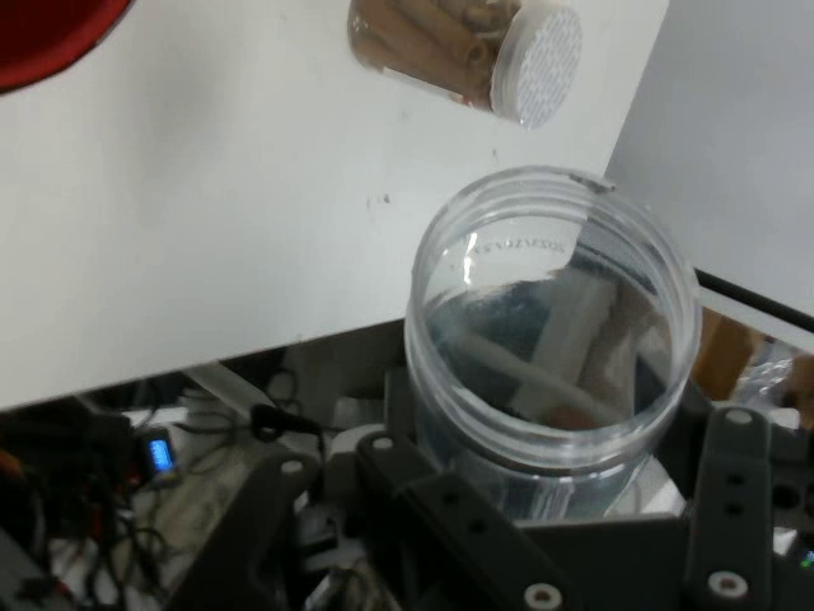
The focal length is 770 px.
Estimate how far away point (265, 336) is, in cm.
51.4
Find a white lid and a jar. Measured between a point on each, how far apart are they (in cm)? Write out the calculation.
White lid: at (538, 57), depth ≈ 40.0 cm
Jar: at (504, 56), depth ≈ 39.7 cm
Gap in the image plane ≈ 1.8 cm
Depth gap = 40.0 - 39.7 = 0.3 cm
Straight-line distance = sqrt(gap in the image plane^2 + depth gap^2) = sqrt(1.8^2 + 0.3^2) = 1.8 cm
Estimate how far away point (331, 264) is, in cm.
54.0
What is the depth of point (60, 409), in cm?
73.2
